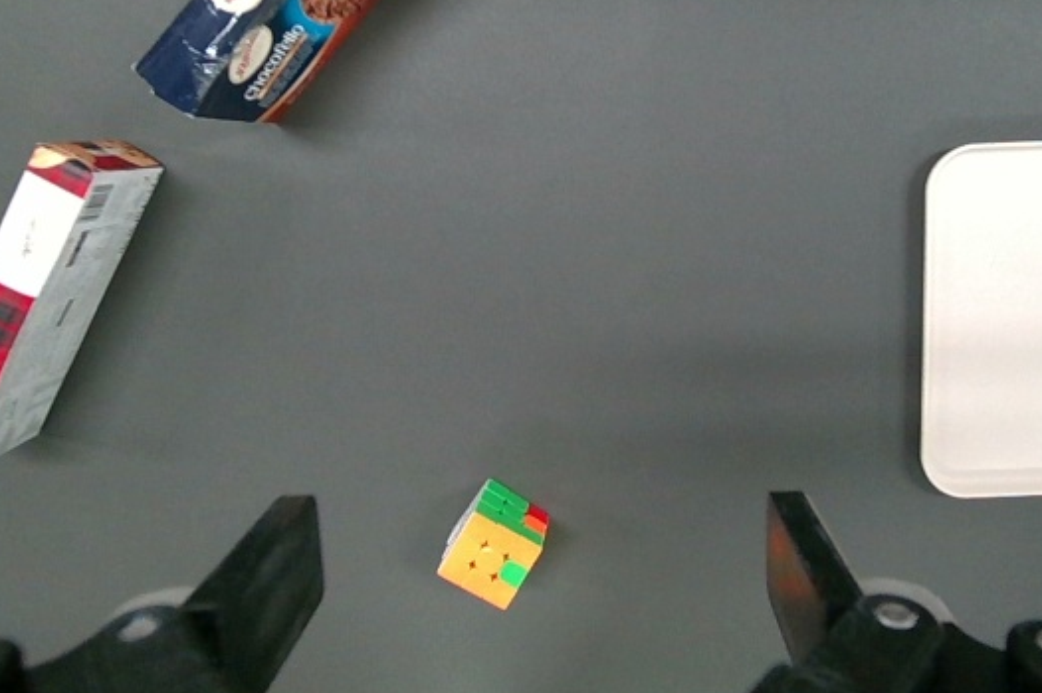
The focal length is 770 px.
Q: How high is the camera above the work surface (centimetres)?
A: The camera is at 56 centimetres.
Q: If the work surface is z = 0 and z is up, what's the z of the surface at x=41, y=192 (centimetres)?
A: It's 8 centimetres up.
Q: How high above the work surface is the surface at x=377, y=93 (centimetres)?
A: Its height is 0 centimetres.
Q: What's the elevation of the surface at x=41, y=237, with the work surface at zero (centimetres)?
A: It's 8 centimetres up.
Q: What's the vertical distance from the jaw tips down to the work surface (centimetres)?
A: The tips are 40 centimetres up.
